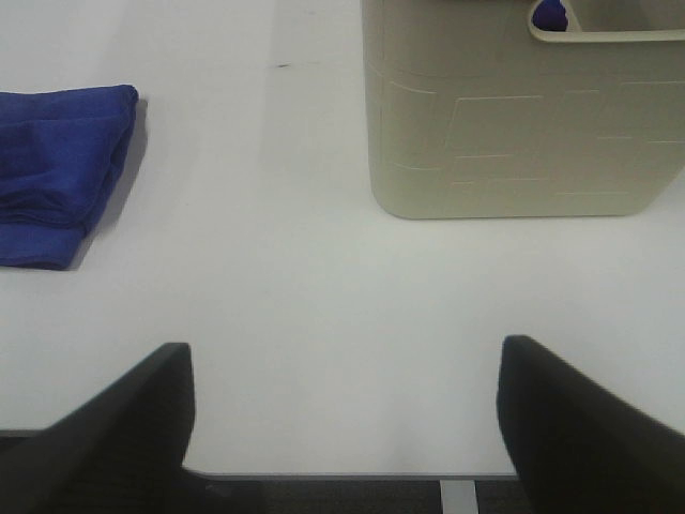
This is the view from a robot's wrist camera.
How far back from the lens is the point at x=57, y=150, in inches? 15.4 inches.
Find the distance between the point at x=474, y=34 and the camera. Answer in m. 0.240 metres.
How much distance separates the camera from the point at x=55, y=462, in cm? 7.3 centimetres.
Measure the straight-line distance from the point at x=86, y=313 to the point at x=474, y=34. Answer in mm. 287 millimetres.
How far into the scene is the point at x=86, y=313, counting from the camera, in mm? 351 millimetres.
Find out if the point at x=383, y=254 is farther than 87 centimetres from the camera No.
